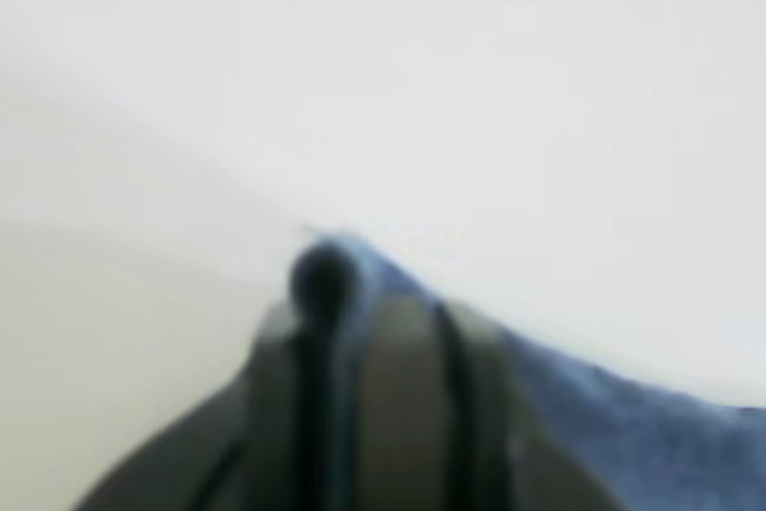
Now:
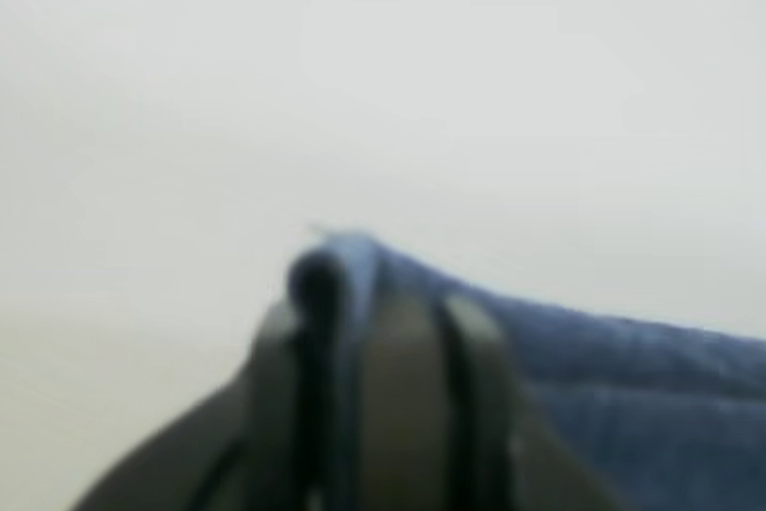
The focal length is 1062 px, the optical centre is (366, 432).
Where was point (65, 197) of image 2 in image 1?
out of view
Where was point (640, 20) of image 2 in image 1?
out of view
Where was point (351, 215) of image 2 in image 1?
[28, 220]
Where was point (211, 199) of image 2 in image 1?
out of view
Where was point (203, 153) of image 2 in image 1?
out of view
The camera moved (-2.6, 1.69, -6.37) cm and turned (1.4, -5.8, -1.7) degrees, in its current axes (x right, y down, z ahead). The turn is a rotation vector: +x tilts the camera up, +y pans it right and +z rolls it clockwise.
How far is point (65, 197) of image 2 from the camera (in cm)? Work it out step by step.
In image 1: out of view, so can't triangulate
Depth by eye ≈ 19.6 cm
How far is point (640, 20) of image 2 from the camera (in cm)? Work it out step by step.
In image 1: out of view, so can't triangulate
Depth by eye ≈ 21.5 cm
